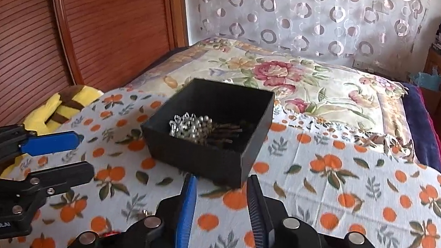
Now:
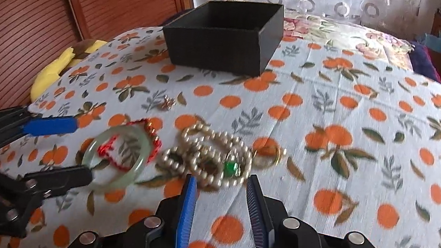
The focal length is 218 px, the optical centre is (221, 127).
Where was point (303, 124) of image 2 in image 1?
out of view
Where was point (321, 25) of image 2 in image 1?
[315, 71]
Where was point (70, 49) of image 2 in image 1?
[57, 95]
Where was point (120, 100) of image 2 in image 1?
[101, 198]
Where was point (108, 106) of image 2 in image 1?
[89, 202]
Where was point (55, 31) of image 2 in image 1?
[45, 66]
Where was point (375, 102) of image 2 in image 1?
[358, 216]
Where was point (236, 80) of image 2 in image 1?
[216, 191]
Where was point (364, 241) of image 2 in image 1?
on the gripper
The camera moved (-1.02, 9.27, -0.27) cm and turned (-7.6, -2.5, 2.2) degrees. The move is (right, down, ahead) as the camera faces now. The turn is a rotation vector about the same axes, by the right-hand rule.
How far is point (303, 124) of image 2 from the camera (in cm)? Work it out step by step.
In image 1: out of view, so can't triangulate
Depth ≈ 18.5 cm
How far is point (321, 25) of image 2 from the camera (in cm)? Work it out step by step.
In image 1: (315, 71)
Lens distortion: too large to triangulate
Depth ≈ 100.4 cm
